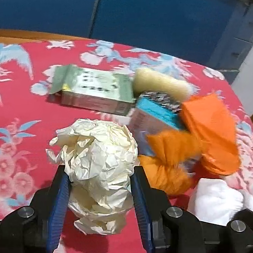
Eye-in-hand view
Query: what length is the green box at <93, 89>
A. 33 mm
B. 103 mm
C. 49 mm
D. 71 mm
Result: B. 103 mm
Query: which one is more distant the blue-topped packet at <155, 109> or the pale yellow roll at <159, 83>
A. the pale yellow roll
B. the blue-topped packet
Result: A. the pale yellow roll
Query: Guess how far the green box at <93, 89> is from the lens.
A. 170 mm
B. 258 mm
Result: B. 258 mm
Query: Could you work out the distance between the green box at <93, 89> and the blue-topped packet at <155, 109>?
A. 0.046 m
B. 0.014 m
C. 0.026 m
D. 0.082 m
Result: D. 0.082 m
